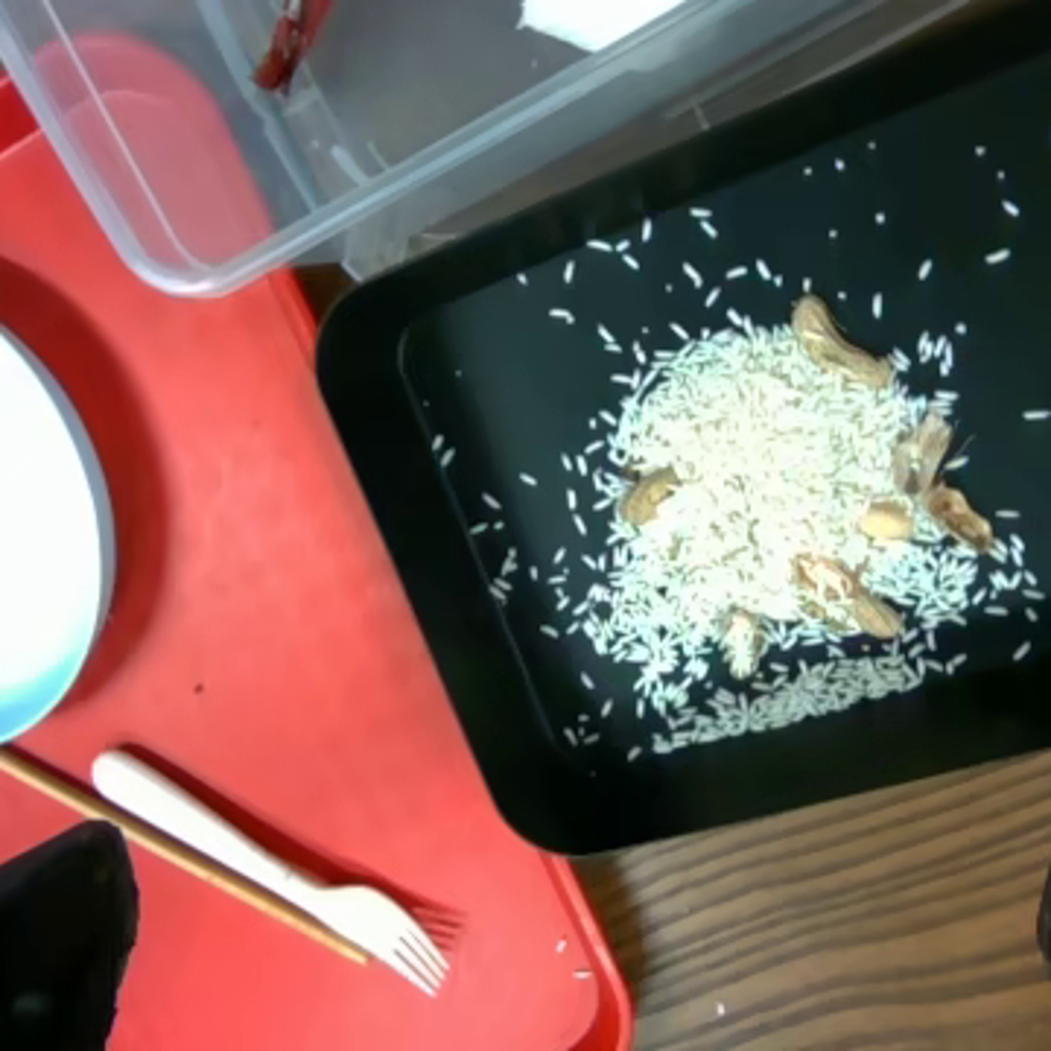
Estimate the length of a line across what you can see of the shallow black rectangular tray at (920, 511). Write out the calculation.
Real span ≈ 19.4 cm
Edges: (817, 84), (981, 759)
Span in pixels = √((981 - 817)² + (759 - 84)²) = 695 px
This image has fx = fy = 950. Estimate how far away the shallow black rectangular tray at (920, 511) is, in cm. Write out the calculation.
Depth = focal length · real span / span in pixels = 950 · 19.4 / 695 = 26.5 cm
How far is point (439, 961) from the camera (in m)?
0.36
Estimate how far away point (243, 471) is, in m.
0.33
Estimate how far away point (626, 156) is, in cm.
27.5
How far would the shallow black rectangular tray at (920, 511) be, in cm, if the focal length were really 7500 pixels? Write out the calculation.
Depth = focal length · real span / span in pixels = 7500 · 19.4 / 695 = 209.4 cm
